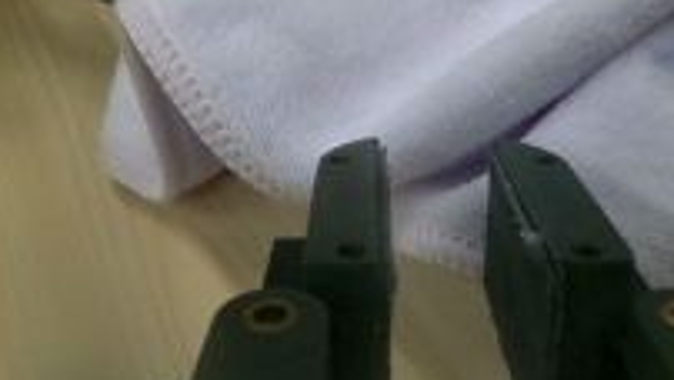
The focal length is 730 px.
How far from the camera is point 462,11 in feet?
0.49

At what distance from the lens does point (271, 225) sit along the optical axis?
0.19m

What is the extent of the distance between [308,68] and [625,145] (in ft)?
0.23

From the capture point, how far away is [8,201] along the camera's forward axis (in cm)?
22.2

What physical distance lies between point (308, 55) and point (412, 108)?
0.04 meters

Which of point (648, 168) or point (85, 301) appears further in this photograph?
point (85, 301)

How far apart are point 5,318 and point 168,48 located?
0.09 metres

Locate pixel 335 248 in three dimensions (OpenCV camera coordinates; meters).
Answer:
(0.000, 0.006, 0.080)

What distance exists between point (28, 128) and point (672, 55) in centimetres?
19.9

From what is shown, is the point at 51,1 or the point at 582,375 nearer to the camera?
the point at 582,375

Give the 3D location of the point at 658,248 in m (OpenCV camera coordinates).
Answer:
(0.047, 0.009, 0.105)

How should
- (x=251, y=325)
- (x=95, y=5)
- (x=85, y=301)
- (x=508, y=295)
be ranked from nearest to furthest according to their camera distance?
(x=251, y=325), (x=508, y=295), (x=85, y=301), (x=95, y=5)

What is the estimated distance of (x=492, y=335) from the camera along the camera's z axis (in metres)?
0.16

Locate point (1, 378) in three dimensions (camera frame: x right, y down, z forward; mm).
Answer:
(-84, 47, 188)

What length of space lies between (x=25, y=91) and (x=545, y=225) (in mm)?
215

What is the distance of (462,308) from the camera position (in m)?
0.16

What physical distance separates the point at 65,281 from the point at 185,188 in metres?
0.04

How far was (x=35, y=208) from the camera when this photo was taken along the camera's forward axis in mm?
218

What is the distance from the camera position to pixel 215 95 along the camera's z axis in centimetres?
15.3

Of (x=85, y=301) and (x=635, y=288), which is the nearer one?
(x=635, y=288)

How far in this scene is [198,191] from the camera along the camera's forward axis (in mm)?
202

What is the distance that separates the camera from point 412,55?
0.15 m

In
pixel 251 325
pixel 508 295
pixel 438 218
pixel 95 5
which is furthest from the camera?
pixel 95 5
